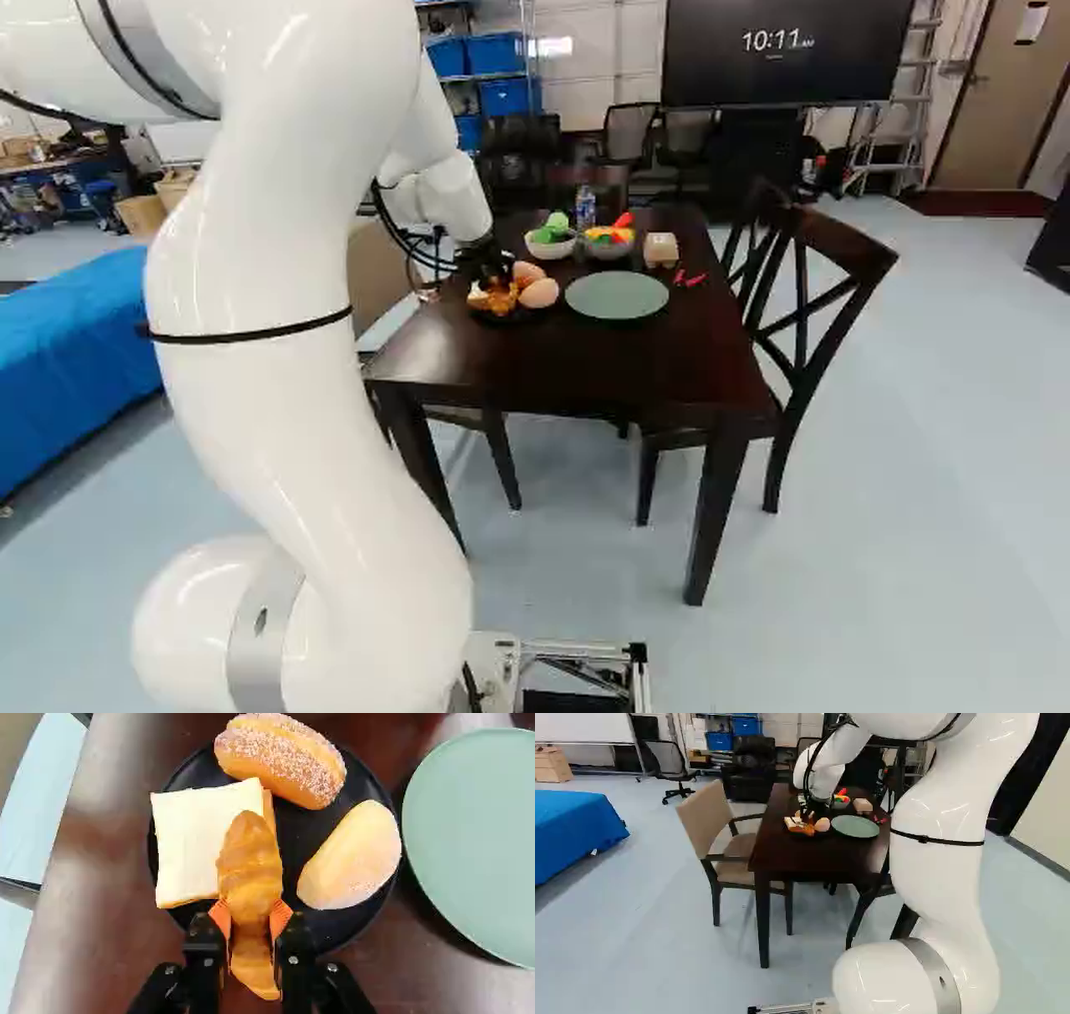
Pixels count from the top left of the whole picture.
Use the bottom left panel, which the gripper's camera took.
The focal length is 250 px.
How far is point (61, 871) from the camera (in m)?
0.273
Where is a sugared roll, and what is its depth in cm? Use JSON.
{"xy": [282, 757], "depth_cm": 22.7}
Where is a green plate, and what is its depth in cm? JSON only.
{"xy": [496, 848], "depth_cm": 25.1}
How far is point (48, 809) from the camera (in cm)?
115.9
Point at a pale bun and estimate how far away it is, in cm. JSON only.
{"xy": [352, 857], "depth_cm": 20.6}
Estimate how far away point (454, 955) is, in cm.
23.3
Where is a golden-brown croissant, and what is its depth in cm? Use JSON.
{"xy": [249, 864], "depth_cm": 17.1}
